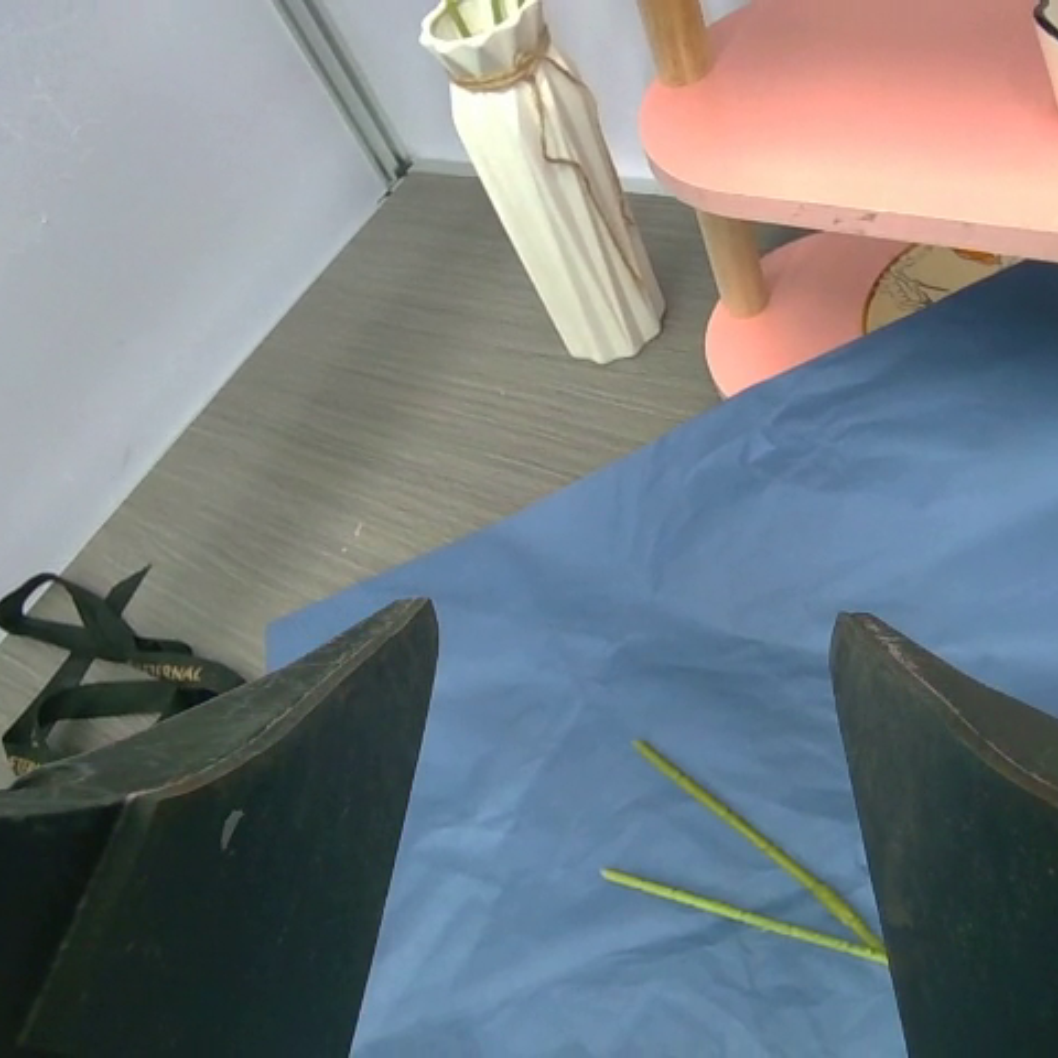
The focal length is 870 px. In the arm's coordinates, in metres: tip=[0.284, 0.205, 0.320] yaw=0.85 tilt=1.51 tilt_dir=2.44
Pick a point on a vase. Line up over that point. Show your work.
Vase: pixel (521, 104)
Spot straight below the gripper: (835, 955)
Offset right in the image ~ -0.095 m
Offset up in the image ~ 0.389 m
Image right, in the arm's axes = (cos(yaw), sin(yaw)) = (cos(0.85), sin(0.85)) = (0.660, 0.751)
Image up, in the arm's axes = (-sin(yaw), cos(yaw)) = (-0.751, 0.660)
Move = offset right * image right + offset up * image up = -0.095 * (0.660, 0.751) + 0.389 * (-0.751, 0.660) = (-0.355, 0.185) m
Goal = tip + move = (0.284, 0.205) + (-0.355, 0.185) = (-0.071, 0.390) m
Distance to move = sqrt((-0.355)**2 + 0.185**2) = 0.400 m
Lined up to begin with (within 0.02 m)? 0.400 >= 0.02, so no
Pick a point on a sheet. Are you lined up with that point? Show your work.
Sheet: pixel (1021, 474)
Spot straight below the gripper: (835, 955)
Offset right in the image ~ 0.124 m
Offset up in the image ~ 0.202 m
Image right, in the arm's axes = (cos(yaw), sin(yaw)) = (cos(0.85), sin(0.85)) = (0.660, 0.751)
Image up, in the arm's axes = (-sin(yaw), cos(yaw)) = (-0.751, 0.660)
Move = offset right * image right + offset up * image up = 0.124 * (0.660, 0.751) + 0.202 * (-0.751, 0.660) = (-0.070, 0.226) m
Goal = tip + move = (0.284, 0.205) + (-0.070, 0.226) = (0.214, 0.431) m
Distance to move = sqrt((-0.070)**2 + 0.226**2) = 0.237 m
Lined up (within 0.02 m)? 0.237 >= 0.02, so no
